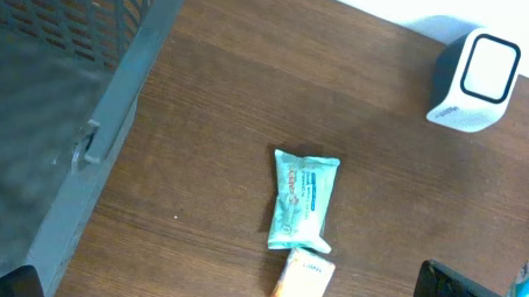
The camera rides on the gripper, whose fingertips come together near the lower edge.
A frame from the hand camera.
<question>tcp to the packet at (307, 174) along the approach axis, how far</question>
<answer>357 millimetres</answer>
<question>Does the end effector have to travel left to line up with the packet at (307, 174)? Answer yes or no.</question>
<answer>no</answer>
